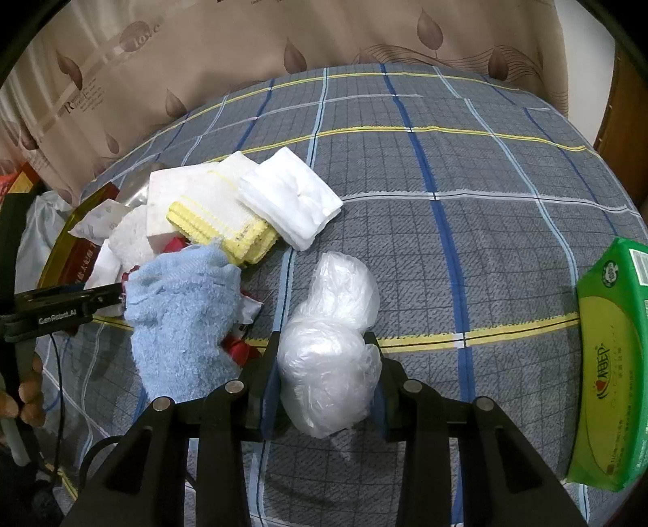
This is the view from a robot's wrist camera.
> Any idea how far the surface at [412, 147] is from the surface at [342, 94]?
18.3 cm
> the depth at the surface at [342, 94]?
29.8 cm
> Estimate how far from the lens the surface at [493, 112] is.
22.5 cm
> The surface at [466, 251] is how far from the camera?
14.0 cm
> Report the point-to-point distance between the surface at [493, 112] and the surface at [205, 357].
40.6 cm
